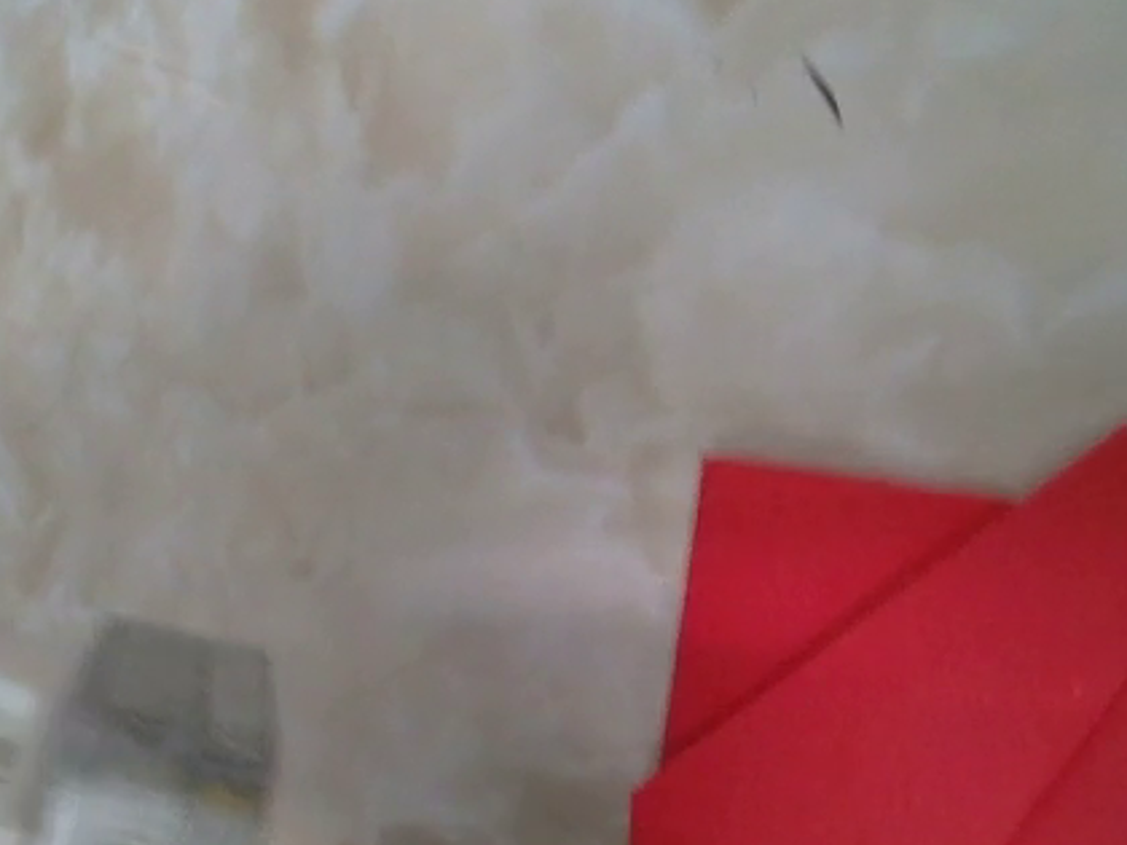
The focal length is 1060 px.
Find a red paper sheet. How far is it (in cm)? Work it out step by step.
Location: (803, 551)
Edge pixels: (707, 462), (836, 634)
Apparent size = sqrt((836 - 707)^2 + (634 - 462)^2) = 215 px
Actual size ≈ 3.6 cm
Distance from the camera = focal length * actual size / apparent size = 1060 * 3.6 / 215 = 17.7 cm
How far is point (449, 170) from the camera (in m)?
0.220
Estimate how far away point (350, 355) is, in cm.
24.1
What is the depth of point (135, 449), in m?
0.302
